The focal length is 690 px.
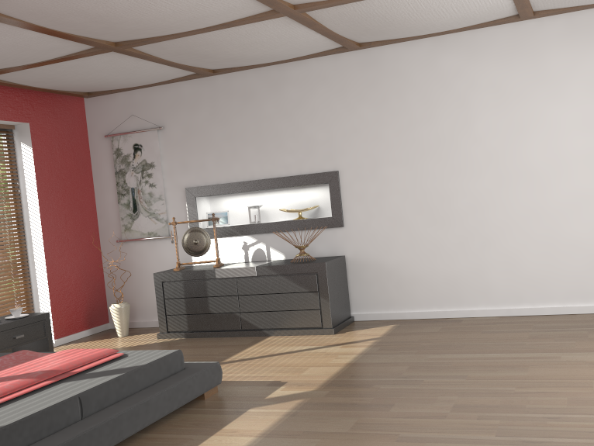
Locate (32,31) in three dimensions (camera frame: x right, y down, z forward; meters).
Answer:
(-1.67, -1.21, 4.42)

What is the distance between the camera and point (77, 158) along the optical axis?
23.2 ft

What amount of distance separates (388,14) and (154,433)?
120 inches

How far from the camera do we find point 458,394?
3.71m

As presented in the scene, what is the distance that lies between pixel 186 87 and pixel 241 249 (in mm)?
1667

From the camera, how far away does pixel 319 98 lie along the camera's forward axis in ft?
20.4

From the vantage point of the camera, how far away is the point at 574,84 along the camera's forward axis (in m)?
5.38

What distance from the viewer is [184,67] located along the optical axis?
5900 mm

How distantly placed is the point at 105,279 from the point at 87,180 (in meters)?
1.05

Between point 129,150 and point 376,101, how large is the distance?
261 cm

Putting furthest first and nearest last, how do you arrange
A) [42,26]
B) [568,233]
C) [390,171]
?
[390,171] > [568,233] > [42,26]

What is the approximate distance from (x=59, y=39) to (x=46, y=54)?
400mm

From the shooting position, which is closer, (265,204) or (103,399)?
(103,399)

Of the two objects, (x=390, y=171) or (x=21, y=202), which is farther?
(x=21, y=202)

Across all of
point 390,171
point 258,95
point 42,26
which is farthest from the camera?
point 258,95

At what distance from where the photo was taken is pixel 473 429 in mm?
3154

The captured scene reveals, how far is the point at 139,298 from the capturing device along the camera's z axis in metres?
7.13

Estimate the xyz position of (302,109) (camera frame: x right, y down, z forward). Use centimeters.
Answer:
(5, -103, 629)

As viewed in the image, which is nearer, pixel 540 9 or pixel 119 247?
pixel 540 9

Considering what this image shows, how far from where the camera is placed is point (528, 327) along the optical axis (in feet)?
17.0

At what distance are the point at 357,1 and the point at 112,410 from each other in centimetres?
286

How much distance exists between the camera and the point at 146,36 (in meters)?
4.79

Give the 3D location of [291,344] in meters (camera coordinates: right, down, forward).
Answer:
(-0.05, 0.97, 5.52)
